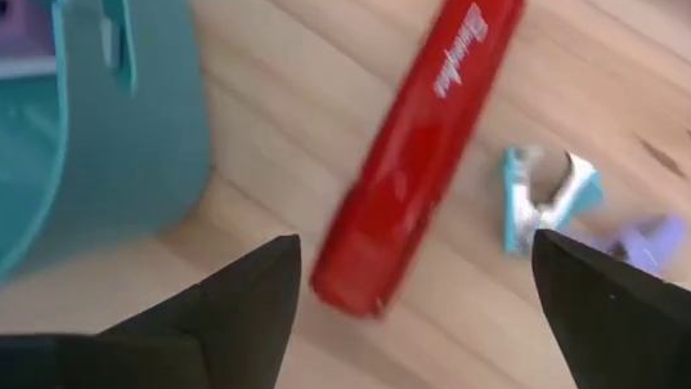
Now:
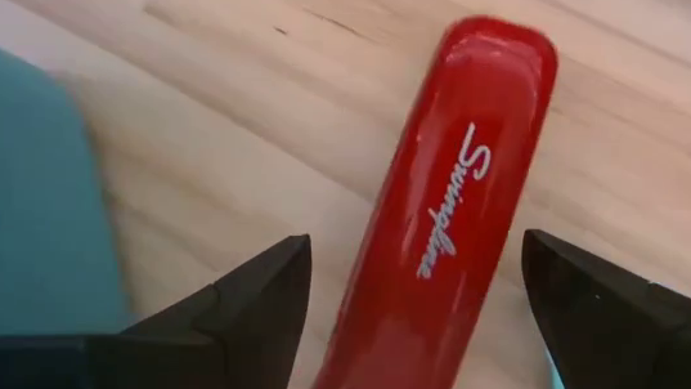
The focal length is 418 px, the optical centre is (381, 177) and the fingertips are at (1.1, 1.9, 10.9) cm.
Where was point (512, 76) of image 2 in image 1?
out of view
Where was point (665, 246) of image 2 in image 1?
[590, 138]
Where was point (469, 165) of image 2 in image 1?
[475, 32]
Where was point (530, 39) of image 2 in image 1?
out of view
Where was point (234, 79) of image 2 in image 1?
out of view
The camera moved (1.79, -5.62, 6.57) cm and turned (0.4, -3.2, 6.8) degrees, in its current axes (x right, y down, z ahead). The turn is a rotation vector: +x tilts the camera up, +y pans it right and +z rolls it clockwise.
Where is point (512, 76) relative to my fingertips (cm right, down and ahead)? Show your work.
Same point in image 1: out of view, so can't triangulate
Depth by eye ≈ 9.3 cm
Right of the camera = (x - centre x) · depth / focal length = (512 - 381) · 9.3 / 418 = 2.9 cm
Down from the camera = (y - centre y) · depth / focal length = (76 - 177) · 9.3 / 418 = -2.2 cm
From the fingertips = (right, down, depth) - fingertips = (2.9, -2.2, 9.3) - (1.1, 1.9, 10.9) = (1.8, -4.1, -1.6) cm
Would the fingertips close on that exact spot? no
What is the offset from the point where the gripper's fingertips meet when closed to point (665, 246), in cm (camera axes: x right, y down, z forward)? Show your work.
Same point in image 1: (590, 138)
Lens distortion: small
With the camera's turn undone = (590, 138) rotated by (-0.4, 3.2, -6.8) degrees = (614, 113)
Shift in y = 113 - 246 = -133 px
Pixels from centre = 113 - 177 = -64 px
Depth = (focal length · move down - pixels from centre · move ahead) / shift = (418 · (-5.62) - (-64) · 6.57) / (-133) = (-2349.16 - (-420.48)) / (-133) = -1928.68 / (-133) = 14.5 cm
Right of the camera = (x - centre x) · depth / focal length = (665 - 381) · 14.5 / 418 = 9.9 cm
Down from the camera = (y - centre y) · depth / focal length = (246 - 177) · 14.5 / 418 = 2.4 cm
From the fingertips = (right, down, depth) - fingertips = (9.9, 2.4, 14.5) - (1.1, 1.9, 10.9) = (8.8, 0.5, 3.6) cm
Would the fingertips close on that exact spot? no
